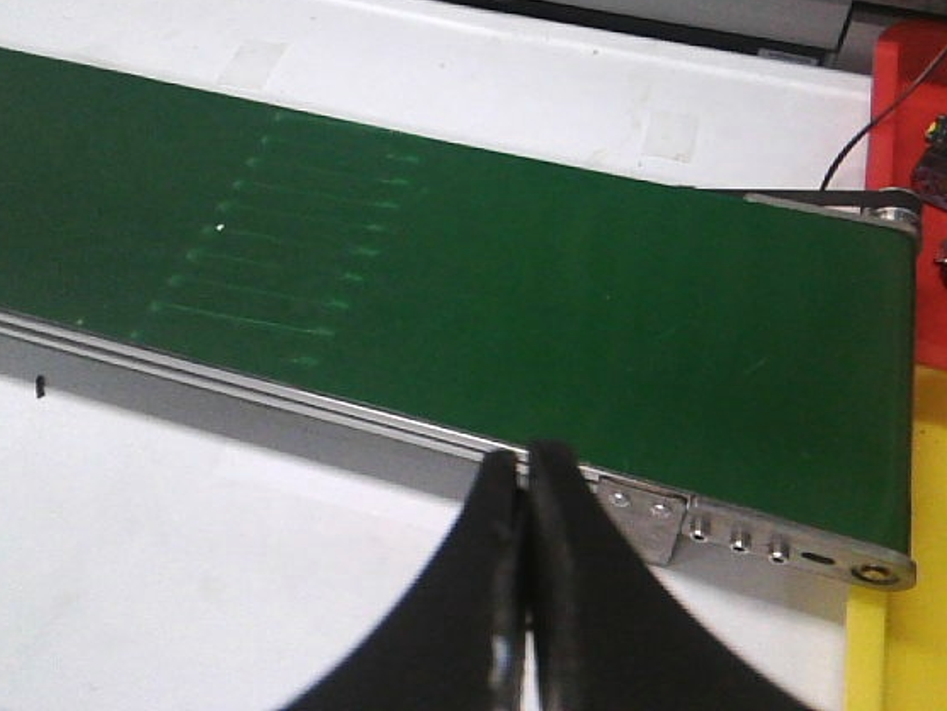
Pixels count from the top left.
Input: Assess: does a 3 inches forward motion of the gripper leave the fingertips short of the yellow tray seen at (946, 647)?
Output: yes
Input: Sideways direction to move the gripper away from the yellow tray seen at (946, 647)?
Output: left
